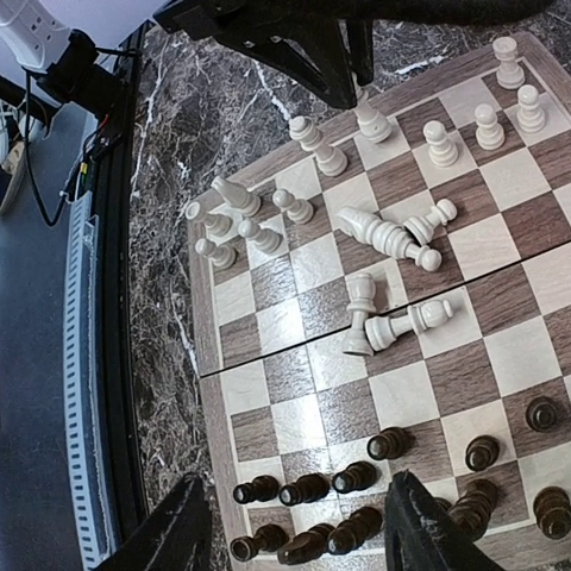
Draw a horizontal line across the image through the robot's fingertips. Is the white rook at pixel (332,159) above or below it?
In the image, the white rook at pixel (332,159) is above the robot's fingertips.
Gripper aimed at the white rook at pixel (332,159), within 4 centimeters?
no
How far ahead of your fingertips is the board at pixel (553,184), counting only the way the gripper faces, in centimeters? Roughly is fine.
12 centimeters ahead.
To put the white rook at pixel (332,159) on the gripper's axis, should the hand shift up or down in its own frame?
It's up in the gripper's frame.
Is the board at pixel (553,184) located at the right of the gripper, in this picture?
yes
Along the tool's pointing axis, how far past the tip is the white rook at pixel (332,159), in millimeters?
185 millimeters or so.
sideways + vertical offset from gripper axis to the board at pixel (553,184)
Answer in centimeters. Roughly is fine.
Go 13 centimeters to the right and 6 centimeters up.
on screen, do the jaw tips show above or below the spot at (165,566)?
The jaw tips appear above the spot at (165,566) in the picture.
